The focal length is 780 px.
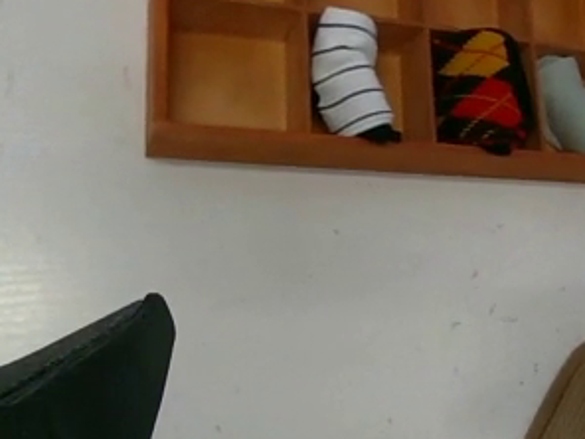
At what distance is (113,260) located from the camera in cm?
47.2

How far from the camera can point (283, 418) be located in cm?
47.6

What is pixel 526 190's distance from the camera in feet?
1.827

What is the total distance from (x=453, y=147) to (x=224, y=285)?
6.63 inches

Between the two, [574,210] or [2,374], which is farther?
[574,210]

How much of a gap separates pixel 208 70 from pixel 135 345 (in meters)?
0.390

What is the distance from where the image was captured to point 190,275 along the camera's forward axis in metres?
0.481

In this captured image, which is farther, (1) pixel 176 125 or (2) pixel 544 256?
(2) pixel 544 256

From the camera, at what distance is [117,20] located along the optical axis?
50.6 cm

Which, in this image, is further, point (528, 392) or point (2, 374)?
point (528, 392)

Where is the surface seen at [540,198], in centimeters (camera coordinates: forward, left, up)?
(55.9, -18.5, 1.6)

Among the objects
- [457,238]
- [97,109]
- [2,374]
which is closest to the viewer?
[2,374]

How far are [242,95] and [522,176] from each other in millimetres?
208

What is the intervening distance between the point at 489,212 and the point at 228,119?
19.4 centimetres

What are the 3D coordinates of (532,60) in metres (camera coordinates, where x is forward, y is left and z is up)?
(0.525, -0.168, 0.112)

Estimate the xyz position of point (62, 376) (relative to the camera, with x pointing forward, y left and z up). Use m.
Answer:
(0.111, 0.031, -0.021)

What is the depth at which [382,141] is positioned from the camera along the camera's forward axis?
0.479 meters

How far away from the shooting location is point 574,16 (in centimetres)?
60.1

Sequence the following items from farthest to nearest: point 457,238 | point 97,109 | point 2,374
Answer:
point 457,238 > point 97,109 > point 2,374

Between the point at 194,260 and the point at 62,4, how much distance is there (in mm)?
175

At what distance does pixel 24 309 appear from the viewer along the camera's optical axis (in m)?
0.455

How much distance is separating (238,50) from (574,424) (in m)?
0.341

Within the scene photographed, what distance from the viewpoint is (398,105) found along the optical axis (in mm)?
533
